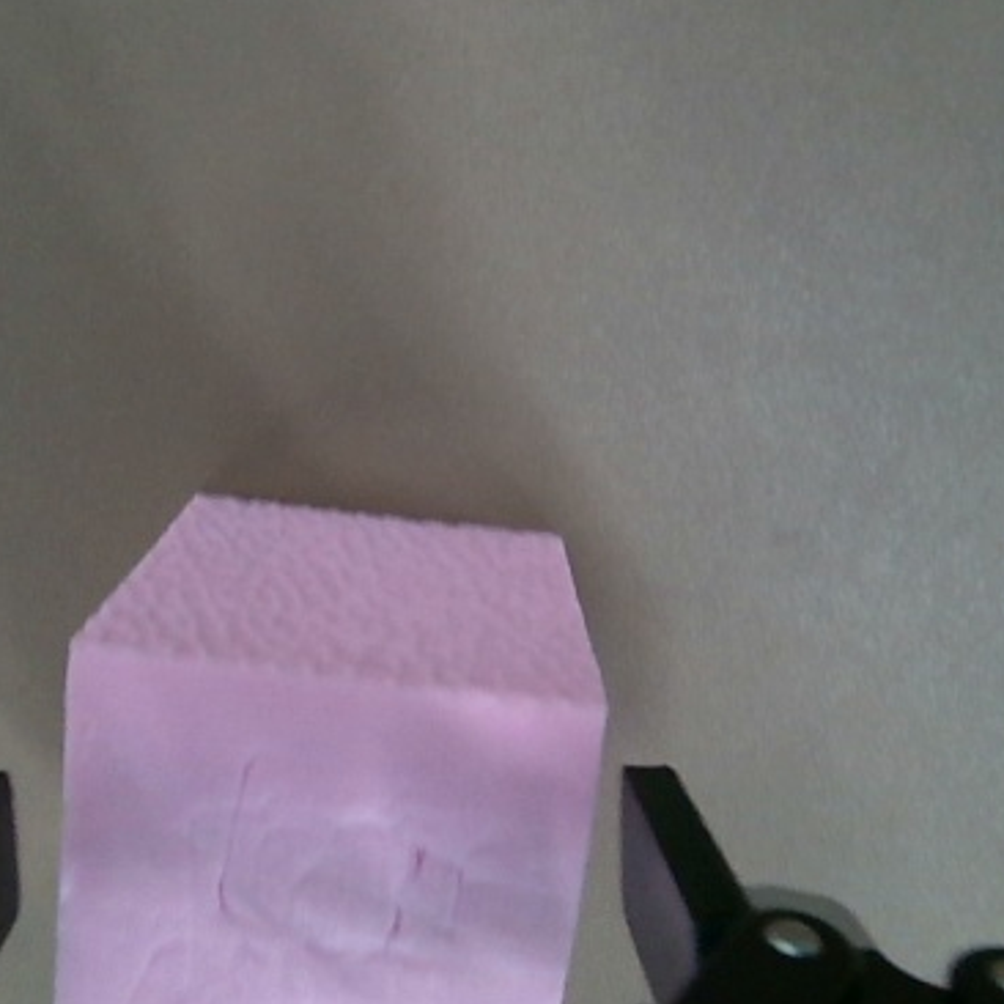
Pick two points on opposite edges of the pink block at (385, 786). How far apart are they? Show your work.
Actual size: about 5.7 cm
Edges: (67, 774), (593, 794)
Apparent size = sqrt((593 - 67)^2 + (794 - 774)^2) = 526 px
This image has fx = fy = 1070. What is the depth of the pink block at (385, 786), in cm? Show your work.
Distance from the camera = focal length * actual size / apparent size = 1070 * 5.7 / 526 = 11.6 cm
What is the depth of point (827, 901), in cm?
17.0
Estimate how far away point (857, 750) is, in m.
0.18
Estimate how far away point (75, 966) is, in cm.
11.9
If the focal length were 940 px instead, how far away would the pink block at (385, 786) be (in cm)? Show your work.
Distance from the camera = focal length * actual size / apparent size = 940 * 5.7 / 526 = 10.2 cm
